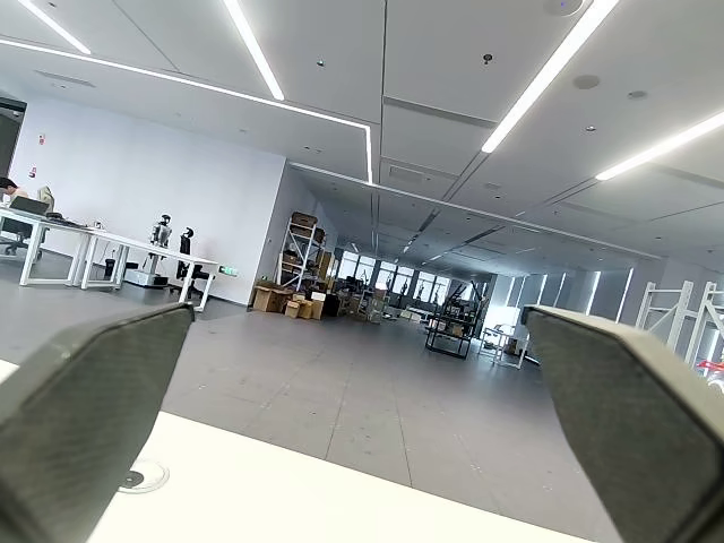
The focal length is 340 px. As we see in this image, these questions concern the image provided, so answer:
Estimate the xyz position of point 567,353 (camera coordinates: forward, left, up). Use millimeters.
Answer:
(75, -45, -13)

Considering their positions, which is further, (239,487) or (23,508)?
(239,487)

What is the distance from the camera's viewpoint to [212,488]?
367 mm

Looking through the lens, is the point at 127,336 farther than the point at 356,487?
No

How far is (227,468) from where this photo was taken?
403 mm

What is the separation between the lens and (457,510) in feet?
1.425

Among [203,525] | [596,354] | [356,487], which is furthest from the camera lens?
[356,487]

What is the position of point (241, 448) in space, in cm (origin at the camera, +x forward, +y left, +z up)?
(44.6, 15.5, -20.4)

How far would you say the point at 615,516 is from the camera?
0.060 metres

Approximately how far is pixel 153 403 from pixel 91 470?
22 mm

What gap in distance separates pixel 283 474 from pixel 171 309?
0.401 metres

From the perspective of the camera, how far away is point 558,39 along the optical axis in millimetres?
1909

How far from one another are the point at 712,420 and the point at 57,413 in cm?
9.0

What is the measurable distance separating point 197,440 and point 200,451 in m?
0.023

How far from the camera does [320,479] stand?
42.8 centimetres

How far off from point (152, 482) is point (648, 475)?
1.409 feet

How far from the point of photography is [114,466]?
0.208 ft

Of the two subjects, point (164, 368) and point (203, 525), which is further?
point (203, 525)

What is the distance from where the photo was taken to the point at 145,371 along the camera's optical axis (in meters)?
0.073

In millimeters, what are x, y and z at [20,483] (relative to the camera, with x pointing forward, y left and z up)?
(44, 44, -25)

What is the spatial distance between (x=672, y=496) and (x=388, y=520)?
408mm

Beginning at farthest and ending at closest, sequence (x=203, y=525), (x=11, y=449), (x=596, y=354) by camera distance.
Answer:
1. (x=203, y=525)
2. (x=596, y=354)
3. (x=11, y=449)

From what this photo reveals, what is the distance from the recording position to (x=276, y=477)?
41.0 centimetres
